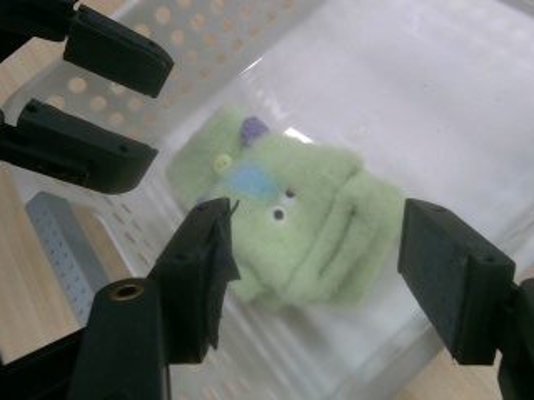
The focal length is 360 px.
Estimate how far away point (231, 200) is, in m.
0.169
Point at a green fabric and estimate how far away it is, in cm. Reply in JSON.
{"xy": [316, 220], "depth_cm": 15.9}
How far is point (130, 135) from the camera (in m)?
0.236
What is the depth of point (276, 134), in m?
0.179
